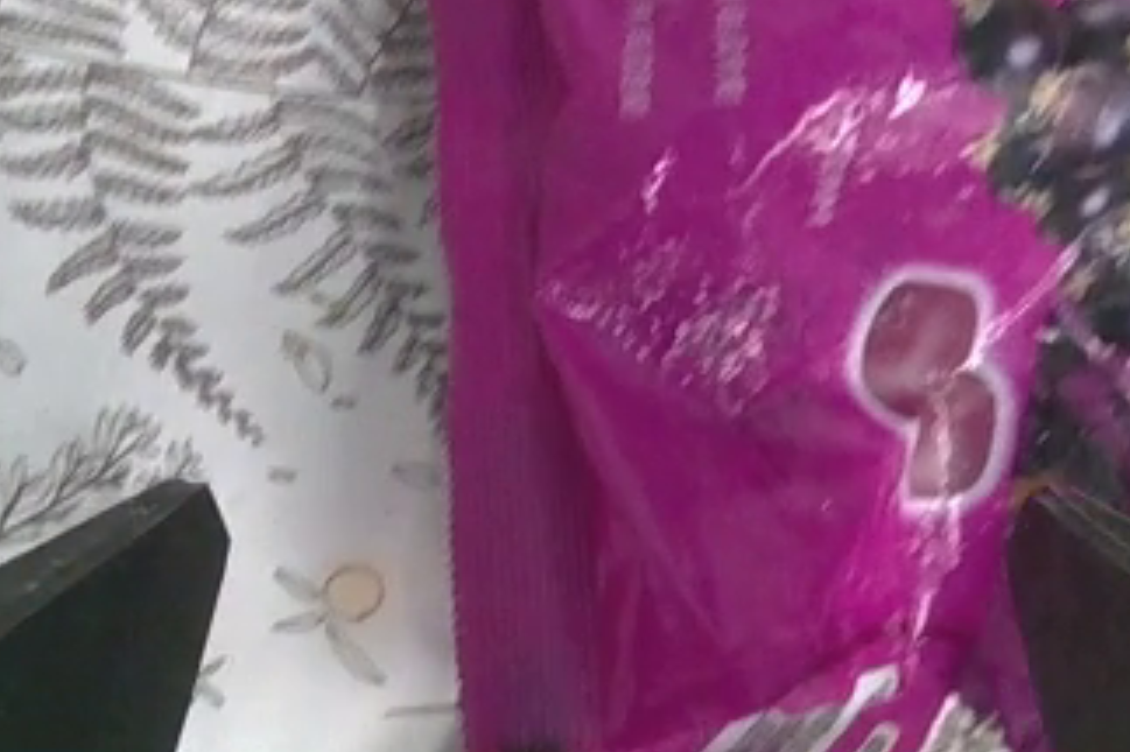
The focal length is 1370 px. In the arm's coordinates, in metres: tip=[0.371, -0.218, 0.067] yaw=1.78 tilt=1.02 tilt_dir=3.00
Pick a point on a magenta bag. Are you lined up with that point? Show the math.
Magenta bag: at (827, 239)
Going straight down, the gripper lands at: (560, 510)
Offset right in the image ≈ 0.034 m
Offset up in the image ≈ 0.034 m
Image right, in the arm's axes = (cos(yaw), sin(yaw)) = (cos(1.78), sin(1.78)) = (-0.208, 0.978)
Image up, in the arm's axes = (-sin(yaw), cos(yaw)) = (-0.978, -0.208)
Move = offset right * image right + offset up * image up = 0.034 * (-0.208, 0.978) + 0.034 * (-0.978, -0.208) = (-0.040, 0.026) m
Target = tip + move = (0.371, -0.218) + (-0.040, 0.026) = (0.331, -0.192) m
Distance to move = sqrt((-0.040)^2 + 0.026^2) = 0.048 m
Lined up (within 0.02 m)? 0.048 >= 0.02, so no
